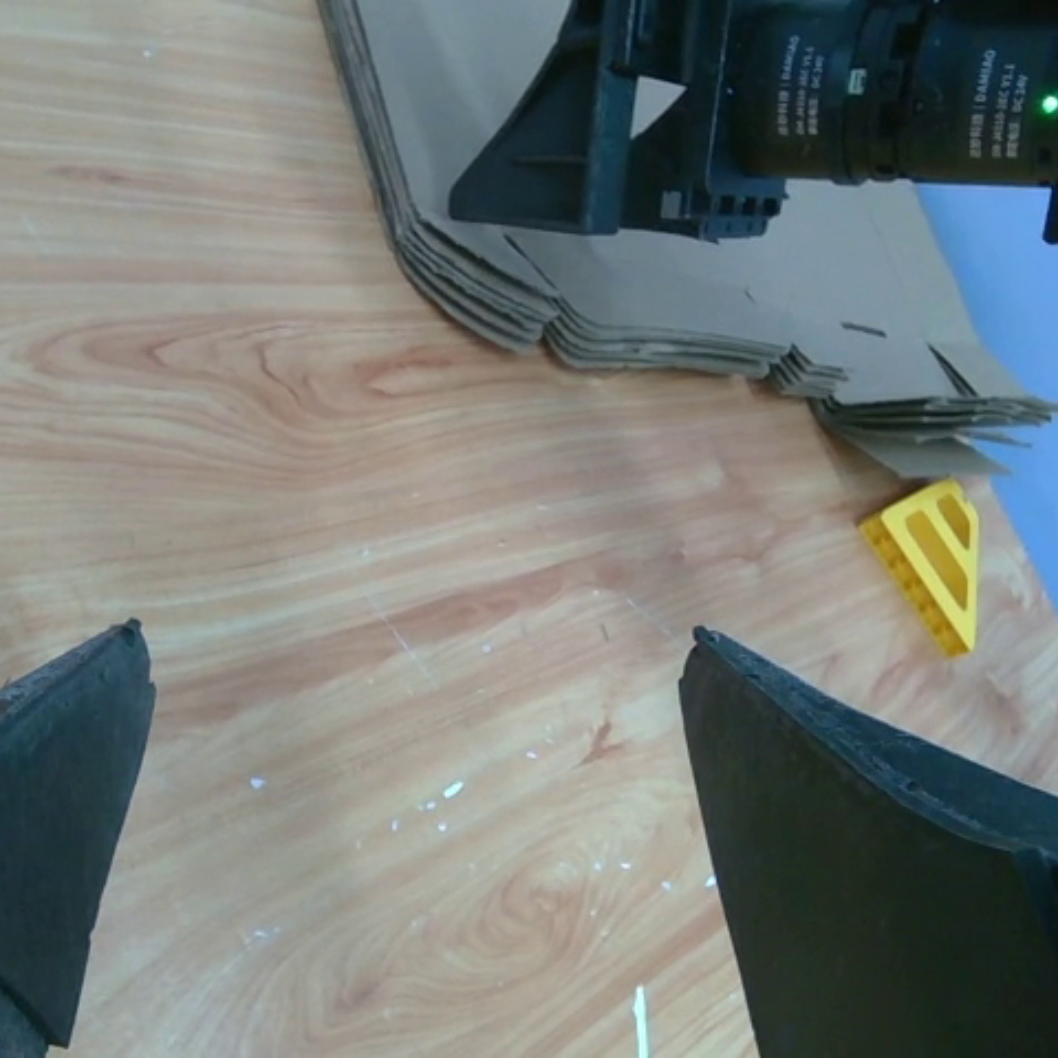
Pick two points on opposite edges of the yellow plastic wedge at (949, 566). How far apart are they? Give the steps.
True size ≈ 8.3 cm
Edge pixels: (902, 496), (978, 610)
Size in the image = √((978 - 902)² + (610 - 496)²) = 137 px
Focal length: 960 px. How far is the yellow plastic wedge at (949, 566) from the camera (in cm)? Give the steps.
Distance = focal length · true size / size in the image = 960 · 8.3 / 137 = 58.2 cm
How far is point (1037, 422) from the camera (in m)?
0.633
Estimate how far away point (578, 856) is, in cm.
32.9
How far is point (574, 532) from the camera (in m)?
0.394
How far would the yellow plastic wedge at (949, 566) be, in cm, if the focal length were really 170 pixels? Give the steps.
Distance = focal length · true size / size in the image = 170 · 8.3 / 137 = 10.3 cm
